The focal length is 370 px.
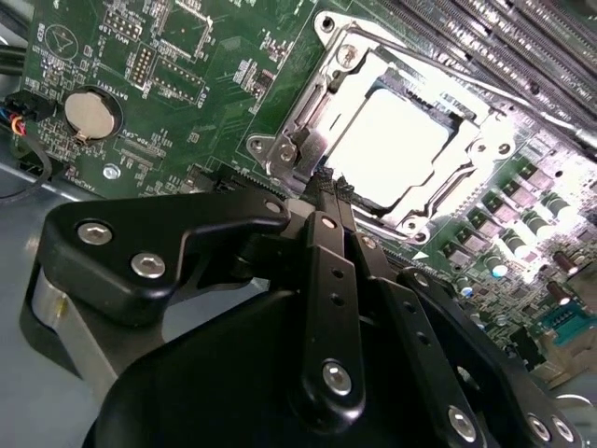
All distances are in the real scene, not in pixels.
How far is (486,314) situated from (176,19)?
0.724 ft

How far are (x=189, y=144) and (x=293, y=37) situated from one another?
63 mm

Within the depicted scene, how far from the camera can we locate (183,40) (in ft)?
0.465

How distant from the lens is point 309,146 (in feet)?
0.514

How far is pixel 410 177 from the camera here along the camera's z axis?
16.4cm

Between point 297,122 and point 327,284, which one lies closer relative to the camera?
point 327,284

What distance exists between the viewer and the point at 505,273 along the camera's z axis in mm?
191

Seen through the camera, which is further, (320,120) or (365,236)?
(320,120)

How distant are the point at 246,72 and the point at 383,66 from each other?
5.4 cm

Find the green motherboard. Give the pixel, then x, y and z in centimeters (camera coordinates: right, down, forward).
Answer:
(150, 84), at (-6.0, -5.6, 15.1)

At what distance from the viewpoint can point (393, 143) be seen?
15.4cm

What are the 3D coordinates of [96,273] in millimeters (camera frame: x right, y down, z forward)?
(-36, 9, 66)

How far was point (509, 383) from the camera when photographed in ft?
0.277

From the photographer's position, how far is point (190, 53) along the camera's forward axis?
0.473ft

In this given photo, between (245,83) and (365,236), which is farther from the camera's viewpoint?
(245,83)

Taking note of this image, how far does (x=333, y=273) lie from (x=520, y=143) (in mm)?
122

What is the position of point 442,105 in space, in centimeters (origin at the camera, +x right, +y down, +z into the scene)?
(5.9, -4.8, 15.0)

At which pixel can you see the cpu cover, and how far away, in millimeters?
(300, 120), 151 millimeters

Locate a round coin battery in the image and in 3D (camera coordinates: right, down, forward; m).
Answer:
[91, 114], at (-0.084, -0.044, 0.151)

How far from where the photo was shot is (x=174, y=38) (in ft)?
0.464
